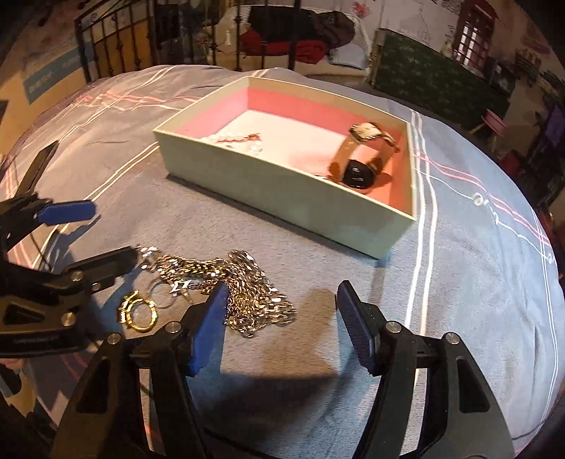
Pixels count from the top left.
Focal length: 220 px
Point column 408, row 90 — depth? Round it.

167 cm

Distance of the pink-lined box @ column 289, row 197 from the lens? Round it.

14 cm

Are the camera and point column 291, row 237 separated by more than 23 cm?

nope

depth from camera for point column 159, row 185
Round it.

17 cm

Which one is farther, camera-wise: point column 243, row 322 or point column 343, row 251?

point column 343, row 251

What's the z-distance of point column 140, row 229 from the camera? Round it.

14 cm

